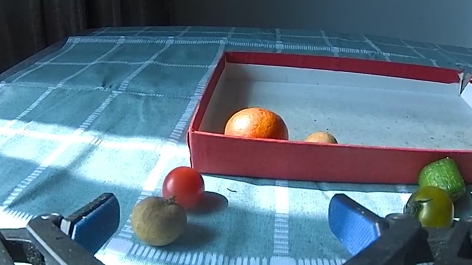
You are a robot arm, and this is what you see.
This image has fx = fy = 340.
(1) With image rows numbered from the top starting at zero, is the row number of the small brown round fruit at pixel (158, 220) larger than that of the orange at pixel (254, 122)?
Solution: yes
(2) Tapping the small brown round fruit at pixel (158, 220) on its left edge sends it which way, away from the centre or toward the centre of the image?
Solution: toward the centre
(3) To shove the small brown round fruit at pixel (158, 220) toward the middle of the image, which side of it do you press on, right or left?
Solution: left
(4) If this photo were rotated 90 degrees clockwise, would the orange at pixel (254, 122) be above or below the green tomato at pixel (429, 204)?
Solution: above
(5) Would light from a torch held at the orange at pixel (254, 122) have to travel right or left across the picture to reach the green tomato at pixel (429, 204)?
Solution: right
